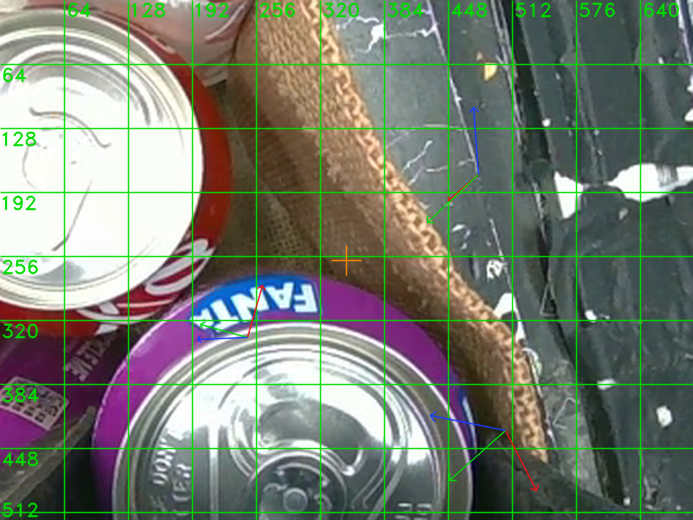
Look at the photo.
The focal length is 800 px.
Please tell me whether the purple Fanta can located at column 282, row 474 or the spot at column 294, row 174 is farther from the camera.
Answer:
The spot at column 294, row 174.
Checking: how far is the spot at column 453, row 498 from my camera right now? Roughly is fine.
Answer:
119 millimeters.
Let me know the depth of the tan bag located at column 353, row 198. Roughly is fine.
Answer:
140 millimeters.
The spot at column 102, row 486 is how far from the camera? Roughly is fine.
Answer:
108 millimeters.
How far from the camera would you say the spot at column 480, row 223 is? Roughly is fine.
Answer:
288 millimeters.
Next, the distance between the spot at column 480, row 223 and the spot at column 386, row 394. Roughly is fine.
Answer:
179 millimeters.
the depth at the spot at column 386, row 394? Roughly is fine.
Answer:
117 millimeters.
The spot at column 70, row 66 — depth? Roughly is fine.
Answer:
140 millimeters.
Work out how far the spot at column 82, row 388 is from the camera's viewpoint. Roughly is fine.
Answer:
172 millimeters.
